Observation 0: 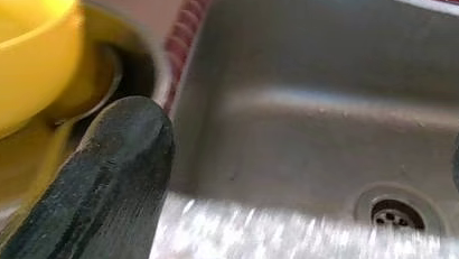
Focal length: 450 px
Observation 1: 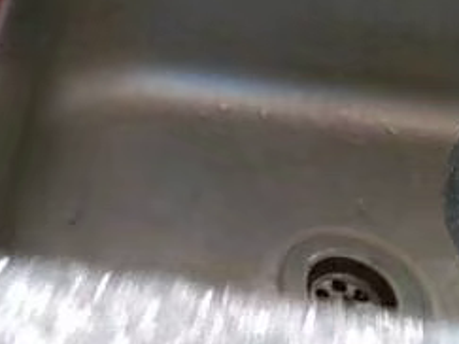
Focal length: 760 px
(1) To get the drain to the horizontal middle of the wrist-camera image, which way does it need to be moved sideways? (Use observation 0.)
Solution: left
